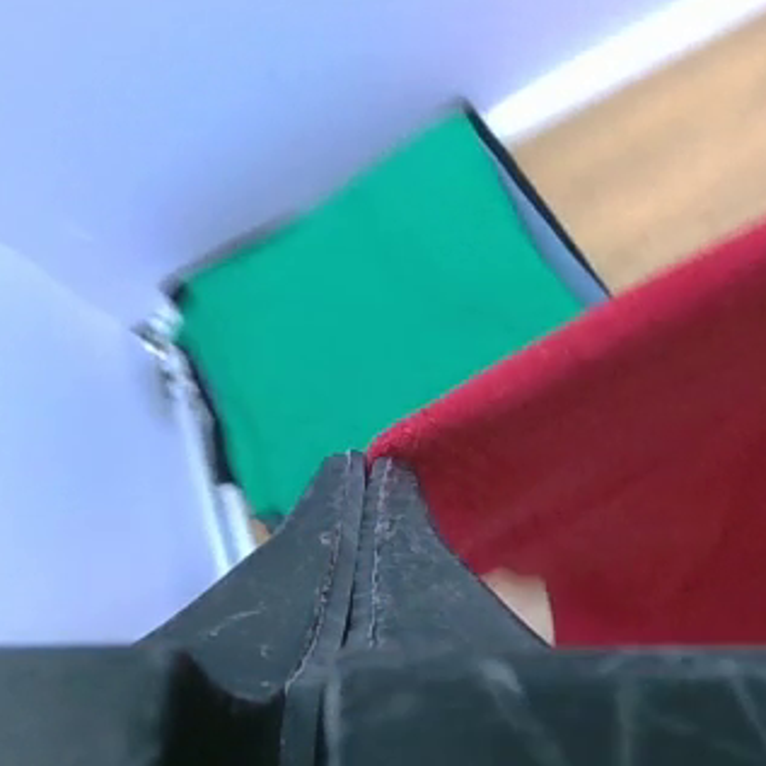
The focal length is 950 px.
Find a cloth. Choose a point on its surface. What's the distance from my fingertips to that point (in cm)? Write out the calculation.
Where the fingertips would meet: pixel (370, 476), depth ≈ 14.9 cm
Cloth: pixel (361, 310), depth ≈ 60.8 cm
Ahead = object depth - fingertip depth = 60.8 - 14.9 = 45.9 cm
Right of the fingertips ≈ -2.4 cm
Down from the fingertips ≈ -5.7 cm
Straight-line distance = √(ahead² + right² + down²) = √(45.9² + (-2.4)² + (-5.7)²) = 46.3 cm
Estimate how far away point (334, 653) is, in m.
0.074
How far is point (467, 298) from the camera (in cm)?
57.3
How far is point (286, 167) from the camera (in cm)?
66.3
